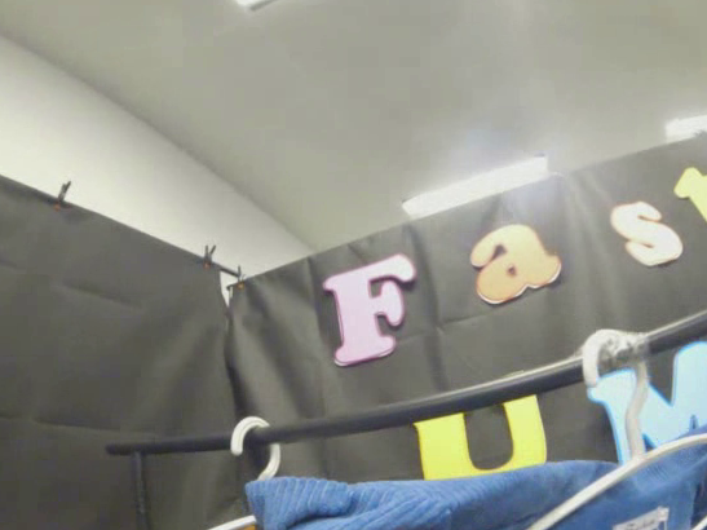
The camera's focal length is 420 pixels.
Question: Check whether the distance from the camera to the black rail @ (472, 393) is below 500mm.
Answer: Yes.

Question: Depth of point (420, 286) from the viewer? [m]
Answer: 1.160m, roughly.

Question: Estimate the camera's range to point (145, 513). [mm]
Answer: Looks like 328mm.

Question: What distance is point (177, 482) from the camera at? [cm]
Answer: 83.1cm or so.

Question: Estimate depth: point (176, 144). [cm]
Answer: I'd say 233.7cm.

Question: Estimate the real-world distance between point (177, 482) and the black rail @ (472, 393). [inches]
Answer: I'd say 36.3in.

